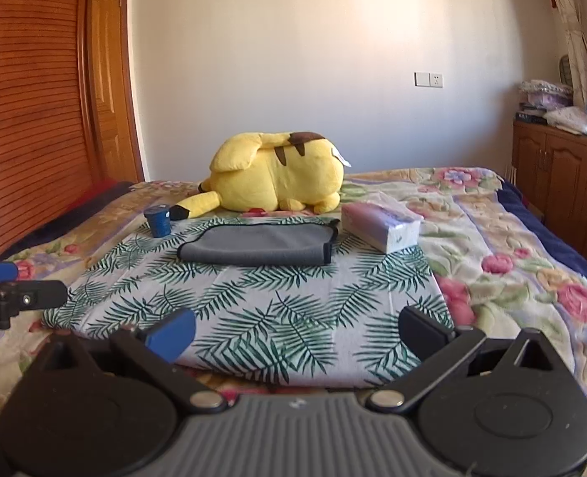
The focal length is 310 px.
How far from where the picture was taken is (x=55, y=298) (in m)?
0.153

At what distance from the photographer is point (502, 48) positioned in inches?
50.26

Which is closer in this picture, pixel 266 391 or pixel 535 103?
pixel 266 391

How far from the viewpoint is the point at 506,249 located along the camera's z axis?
564mm

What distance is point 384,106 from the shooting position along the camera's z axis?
5.317 feet

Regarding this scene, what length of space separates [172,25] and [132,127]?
76.1 centimetres

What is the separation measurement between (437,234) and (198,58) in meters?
1.779

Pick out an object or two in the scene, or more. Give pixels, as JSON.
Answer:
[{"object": "wooden wardrobe", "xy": [18, 102]}]

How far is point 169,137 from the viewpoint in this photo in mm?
1921

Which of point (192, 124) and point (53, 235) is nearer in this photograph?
point (53, 235)

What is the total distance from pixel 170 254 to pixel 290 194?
14.89 inches

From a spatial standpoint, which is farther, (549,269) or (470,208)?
(470,208)

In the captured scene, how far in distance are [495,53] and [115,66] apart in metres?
2.428

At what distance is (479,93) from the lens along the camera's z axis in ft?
4.748

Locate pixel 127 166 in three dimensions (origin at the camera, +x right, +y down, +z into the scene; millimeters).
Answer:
(-1135, -486, 1839)

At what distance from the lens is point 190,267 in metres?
0.555

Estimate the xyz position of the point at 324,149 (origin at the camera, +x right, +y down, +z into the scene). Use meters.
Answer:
(0.084, -0.245, 0.820)

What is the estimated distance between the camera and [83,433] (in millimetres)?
39
